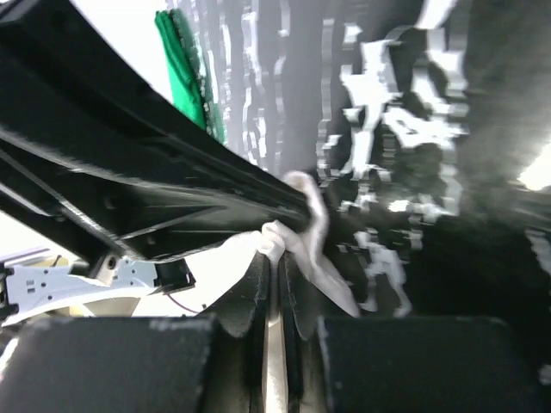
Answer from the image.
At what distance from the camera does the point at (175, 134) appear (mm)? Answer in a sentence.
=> It's 126 mm away.
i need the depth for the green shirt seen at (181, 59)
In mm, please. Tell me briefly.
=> Maybe 432 mm.
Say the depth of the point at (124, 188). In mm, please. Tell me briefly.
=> Depth: 137 mm.
